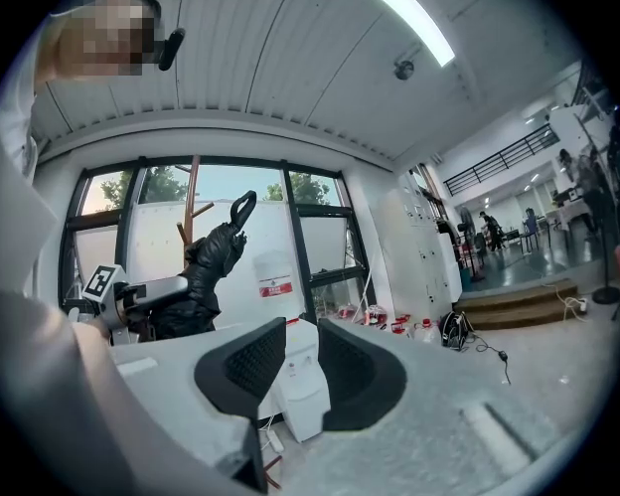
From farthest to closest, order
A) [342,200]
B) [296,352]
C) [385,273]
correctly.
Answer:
1. [342,200]
2. [385,273]
3. [296,352]

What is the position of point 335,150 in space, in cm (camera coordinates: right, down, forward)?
(34.6, -129.4, 177.8)

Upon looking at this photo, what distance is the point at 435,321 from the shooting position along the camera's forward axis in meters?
1.150

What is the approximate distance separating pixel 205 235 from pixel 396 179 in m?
3.141

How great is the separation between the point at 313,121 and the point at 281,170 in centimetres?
71.0

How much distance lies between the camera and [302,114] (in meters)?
1.344

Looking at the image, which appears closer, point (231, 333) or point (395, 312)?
point (231, 333)

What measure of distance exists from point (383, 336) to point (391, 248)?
5.603 feet

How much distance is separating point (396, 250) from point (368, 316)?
0.786m

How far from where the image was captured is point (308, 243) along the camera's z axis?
1693 millimetres

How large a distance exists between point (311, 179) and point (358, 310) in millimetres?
1840

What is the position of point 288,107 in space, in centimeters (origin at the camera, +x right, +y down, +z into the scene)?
(-21.3, -148.8, 123.1)

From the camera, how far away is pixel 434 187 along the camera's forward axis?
4.549 metres

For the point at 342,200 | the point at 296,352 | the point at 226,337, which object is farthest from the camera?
the point at 342,200

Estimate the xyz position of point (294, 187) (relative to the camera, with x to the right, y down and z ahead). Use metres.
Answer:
(-0.185, -0.741, 1.746)

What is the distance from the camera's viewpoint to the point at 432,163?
4519mm

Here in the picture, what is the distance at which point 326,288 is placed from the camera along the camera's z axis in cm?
182.2

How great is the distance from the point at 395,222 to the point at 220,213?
1.780 m

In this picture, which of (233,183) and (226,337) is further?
(233,183)

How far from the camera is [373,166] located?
7.085ft

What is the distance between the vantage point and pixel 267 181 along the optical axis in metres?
1.592

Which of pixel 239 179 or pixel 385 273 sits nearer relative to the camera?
pixel 239 179

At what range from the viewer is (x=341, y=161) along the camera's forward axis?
1899 millimetres
